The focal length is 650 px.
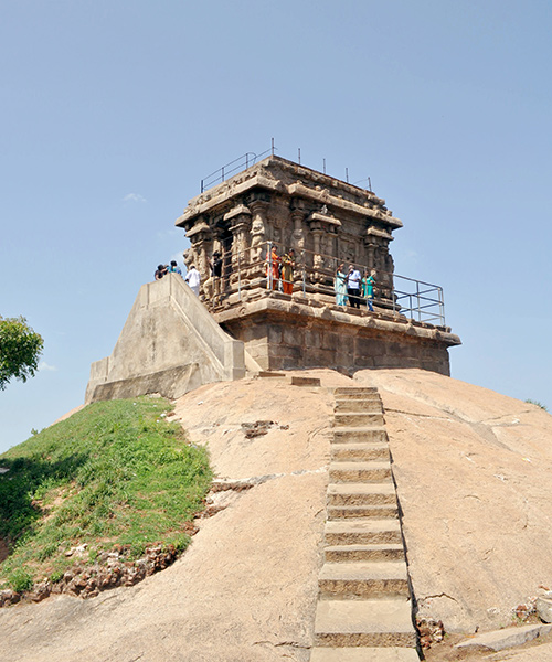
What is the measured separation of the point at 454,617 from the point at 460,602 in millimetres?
192

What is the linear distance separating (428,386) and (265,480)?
6875 millimetres

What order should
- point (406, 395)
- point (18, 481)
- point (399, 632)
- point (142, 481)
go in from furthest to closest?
point (406, 395) > point (18, 481) > point (142, 481) > point (399, 632)

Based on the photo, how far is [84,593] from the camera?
6840mm

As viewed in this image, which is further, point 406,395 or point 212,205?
point 212,205

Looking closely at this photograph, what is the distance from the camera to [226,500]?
26.6ft

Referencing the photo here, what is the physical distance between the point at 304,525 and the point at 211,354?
6281 millimetres

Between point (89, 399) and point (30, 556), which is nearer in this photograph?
point (30, 556)

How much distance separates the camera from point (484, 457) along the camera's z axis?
355 inches

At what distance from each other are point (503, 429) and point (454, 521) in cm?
466

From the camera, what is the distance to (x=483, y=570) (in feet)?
21.2

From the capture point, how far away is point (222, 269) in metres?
17.9

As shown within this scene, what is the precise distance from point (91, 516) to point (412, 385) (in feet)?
26.2

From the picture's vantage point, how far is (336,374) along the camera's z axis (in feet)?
47.3

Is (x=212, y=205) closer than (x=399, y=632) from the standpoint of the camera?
No

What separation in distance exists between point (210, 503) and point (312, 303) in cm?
805

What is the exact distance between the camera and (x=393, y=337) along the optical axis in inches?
687

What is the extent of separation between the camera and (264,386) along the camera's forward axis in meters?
11.3

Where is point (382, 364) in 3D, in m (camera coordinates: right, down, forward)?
(2.79, 0.88, 17.05)

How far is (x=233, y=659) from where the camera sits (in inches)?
212

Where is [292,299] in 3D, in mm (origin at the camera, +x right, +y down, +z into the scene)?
(366, -720, 14867)

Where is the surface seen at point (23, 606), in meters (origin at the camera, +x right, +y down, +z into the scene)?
(-2.70, 2.94, 6.95)

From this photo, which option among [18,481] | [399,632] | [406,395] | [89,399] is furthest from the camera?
[89,399]
